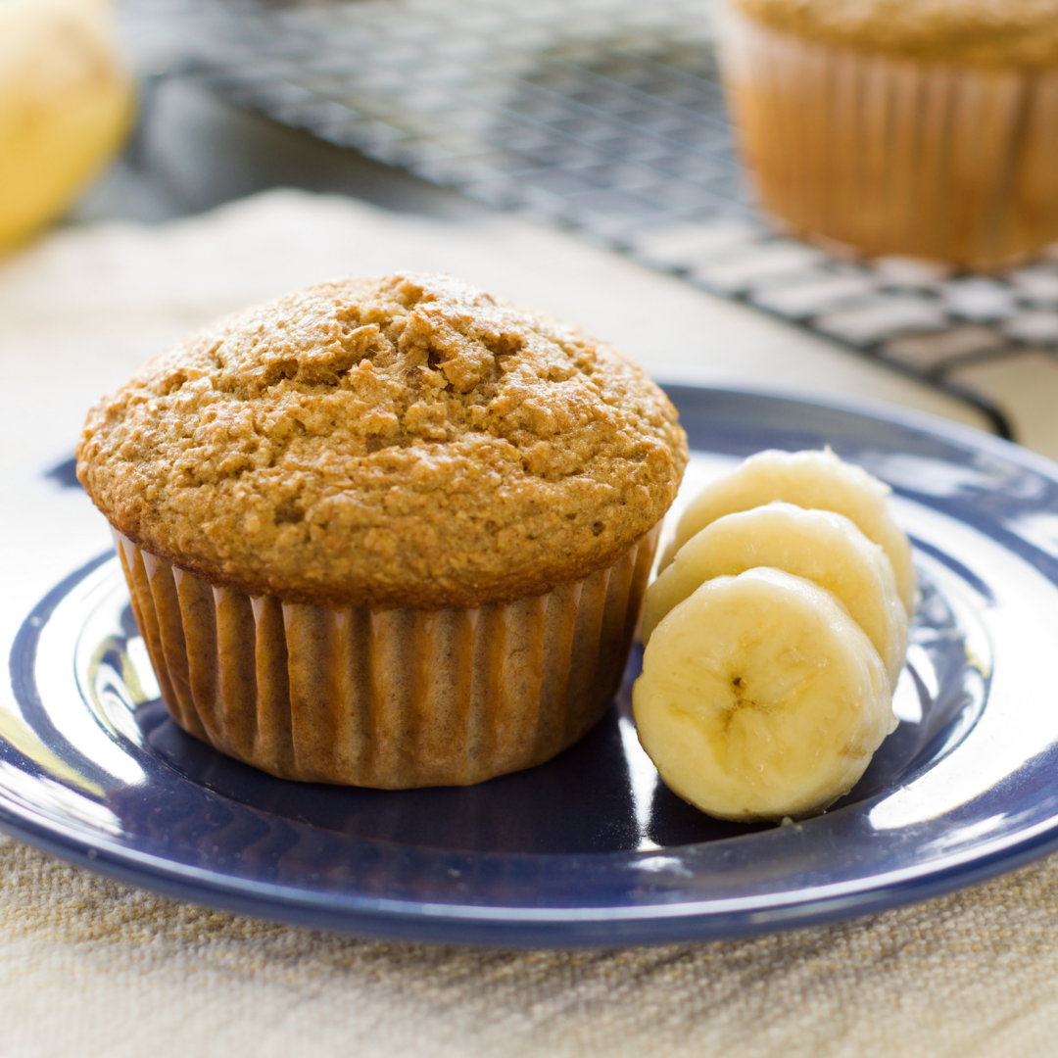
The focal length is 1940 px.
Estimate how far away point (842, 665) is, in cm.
22.6
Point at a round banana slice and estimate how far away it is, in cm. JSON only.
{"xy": [762, 698], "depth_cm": 22.9}
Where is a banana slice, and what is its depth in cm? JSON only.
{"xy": [794, 555], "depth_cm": 24.1}
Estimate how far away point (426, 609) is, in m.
0.232
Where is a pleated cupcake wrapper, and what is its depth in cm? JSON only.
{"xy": [385, 675], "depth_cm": 23.9}
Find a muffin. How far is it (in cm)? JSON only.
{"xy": [386, 529], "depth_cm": 22.6}
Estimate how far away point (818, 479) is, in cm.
25.9
